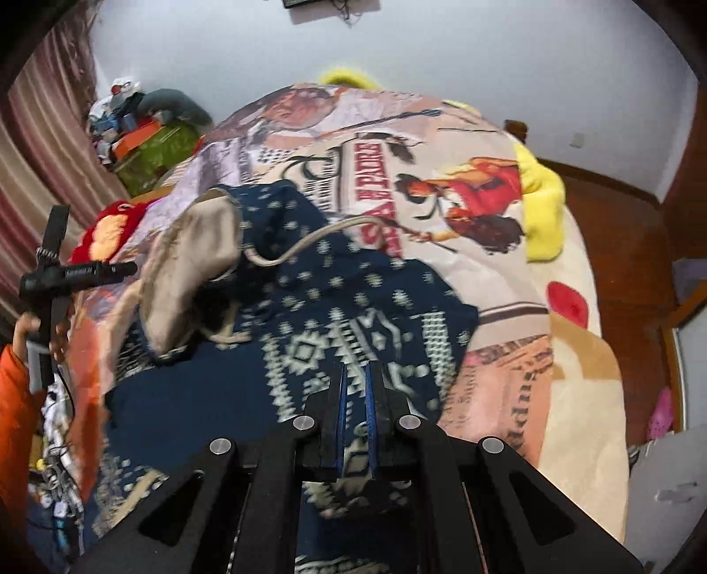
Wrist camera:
the point at <186, 204> depth from viewpoint:
47 cm.
the point at <228, 214> depth from viewpoint:
24 cm.
the point at <312, 403> depth from viewpoint:
9 cm.
the point at <305, 362> depth from viewpoint:
20 cm.
